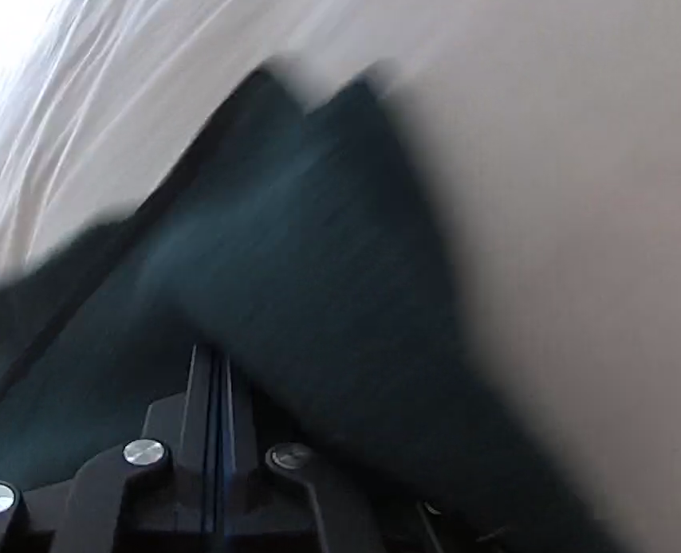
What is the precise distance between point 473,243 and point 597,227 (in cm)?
3.1

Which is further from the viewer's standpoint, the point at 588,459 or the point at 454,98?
the point at 454,98

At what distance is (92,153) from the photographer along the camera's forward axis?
0.275 metres

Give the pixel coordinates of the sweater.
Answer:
(265, 236)

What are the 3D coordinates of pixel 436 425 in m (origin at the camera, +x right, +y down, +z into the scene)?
(0.020, 0.030, 0.096)

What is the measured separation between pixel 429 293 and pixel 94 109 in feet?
1.007

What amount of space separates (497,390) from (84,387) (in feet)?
0.505

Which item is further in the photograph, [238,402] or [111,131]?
[111,131]

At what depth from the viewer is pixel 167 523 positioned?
6.5 cm

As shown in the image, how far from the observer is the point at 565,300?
0.101 m

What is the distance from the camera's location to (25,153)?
400mm

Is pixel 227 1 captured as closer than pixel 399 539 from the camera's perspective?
No

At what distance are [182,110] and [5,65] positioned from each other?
89.0cm

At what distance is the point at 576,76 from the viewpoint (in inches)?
4.34

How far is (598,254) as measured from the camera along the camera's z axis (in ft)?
0.323

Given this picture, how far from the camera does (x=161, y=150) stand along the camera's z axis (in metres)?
0.217

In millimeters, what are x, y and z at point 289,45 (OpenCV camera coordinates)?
(-18, -94, 184)

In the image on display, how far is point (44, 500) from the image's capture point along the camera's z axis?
66 mm
